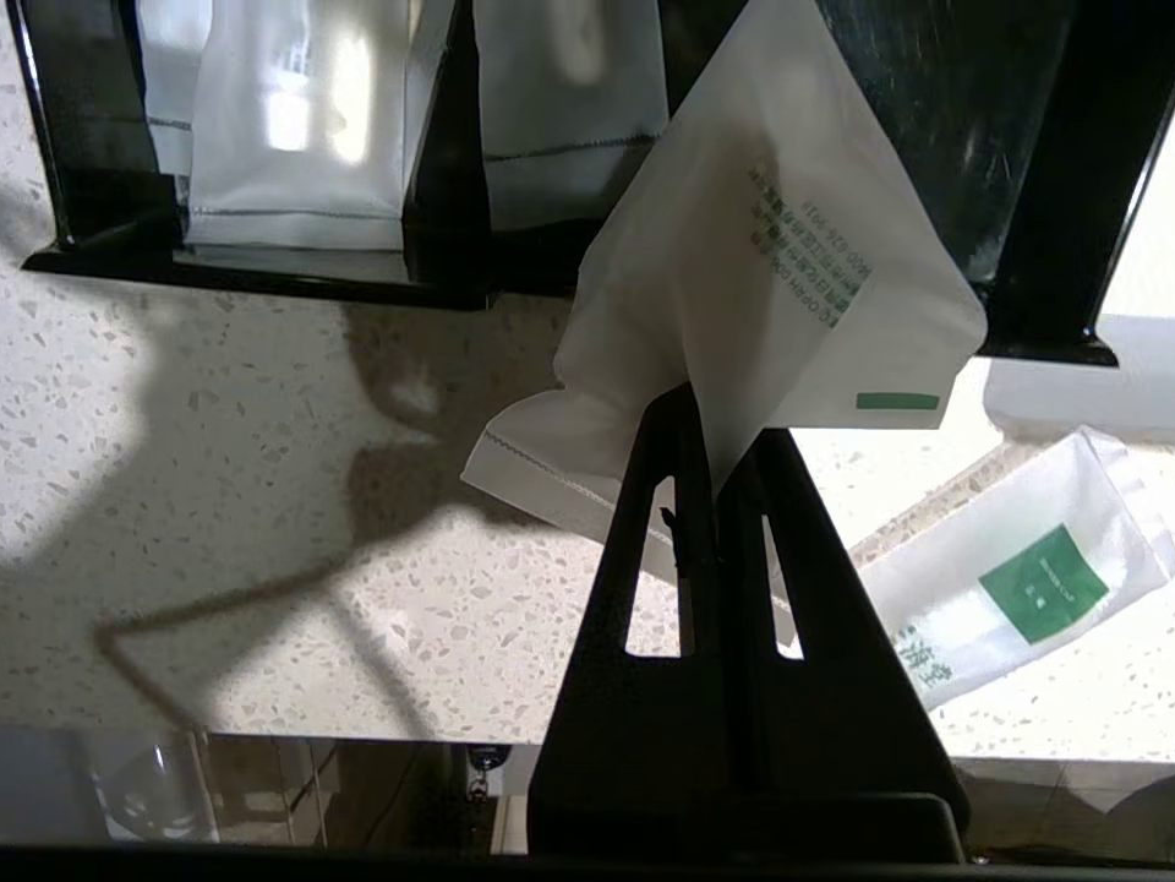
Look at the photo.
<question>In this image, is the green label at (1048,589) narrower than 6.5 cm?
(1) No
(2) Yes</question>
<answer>2</answer>
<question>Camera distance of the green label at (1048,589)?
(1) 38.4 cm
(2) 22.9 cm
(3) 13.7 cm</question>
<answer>2</answer>
